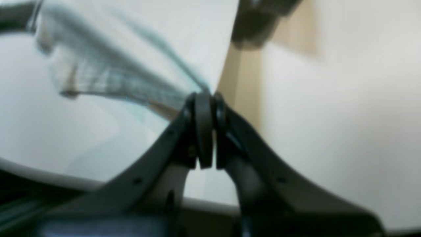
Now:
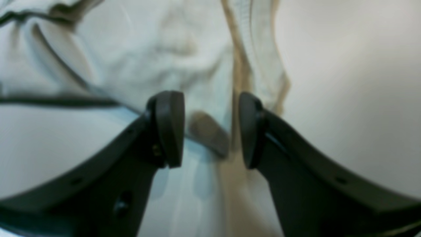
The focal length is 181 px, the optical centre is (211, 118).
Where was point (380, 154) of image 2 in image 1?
[388, 144]
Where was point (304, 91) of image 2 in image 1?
[331, 75]
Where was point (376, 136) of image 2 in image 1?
[387, 128]
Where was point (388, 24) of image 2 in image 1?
[416, 35]
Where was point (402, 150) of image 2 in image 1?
[409, 146]
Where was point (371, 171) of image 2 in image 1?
[377, 157]
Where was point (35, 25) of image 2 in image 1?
out of view
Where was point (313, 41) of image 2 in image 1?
[346, 35]
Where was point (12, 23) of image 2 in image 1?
out of view
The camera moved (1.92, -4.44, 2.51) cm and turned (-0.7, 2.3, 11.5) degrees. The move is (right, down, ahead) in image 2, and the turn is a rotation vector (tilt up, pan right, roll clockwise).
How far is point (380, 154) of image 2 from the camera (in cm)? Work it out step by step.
Match in image 1: (388, 144)
Lens distortion: small
Without the rotation = (388, 144) rotated by (0.7, -2.3, -11.5) degrees = (376, 107)
Disparity in y = 107 - 154 = -47 px
Pixels from centre = 107 - 118 = -11 px
Depth = (focal length * move down - pixels from centre * move ahead) / disparity = (181 * (-4.44) - (-11) * 2.51) / (-47) = (-803.64 - (-27.61)) / (-47) = -776.03 / (-47) = 16.5 cm
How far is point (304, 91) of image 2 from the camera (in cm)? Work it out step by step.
Match in image 1: (331, 75)
Lens distortion: small
Without the rotation = (331, 75) rotated by (0.7, -2.3, -11.5) degrees = (310, 52)
Disparity in y = 52 - 91 = -39 px
Pixels from centre = 52 - 118 = -66 px
Depth = (focal length * move down - pixels from centre * move ahead) / disparity = (181 * (-4.44) - (-66) * 2.51) / (-39) = (-803.64 - (-165.66)) / (-39) = -637.98 / (-39) = 16.4 cm
